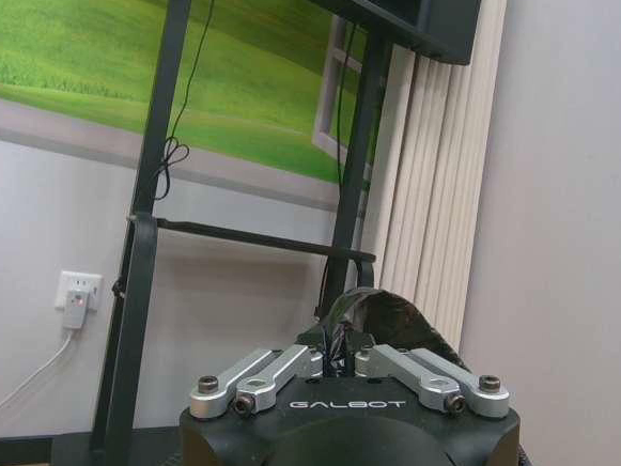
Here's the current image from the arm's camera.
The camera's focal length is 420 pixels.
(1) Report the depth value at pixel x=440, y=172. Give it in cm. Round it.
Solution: Pixel x=440, y=172 sits about 126 cm away.
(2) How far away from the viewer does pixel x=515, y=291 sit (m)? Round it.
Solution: The camera is 1.21 m from pixel x=515, y=291.
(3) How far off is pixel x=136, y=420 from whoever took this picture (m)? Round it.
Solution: The depth is 1.02 m.
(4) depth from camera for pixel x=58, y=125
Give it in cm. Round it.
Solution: It's 93 cm away.
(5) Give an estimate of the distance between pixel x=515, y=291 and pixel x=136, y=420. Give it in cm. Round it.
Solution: About 108 cm, straight-line.
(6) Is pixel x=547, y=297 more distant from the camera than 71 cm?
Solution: yep
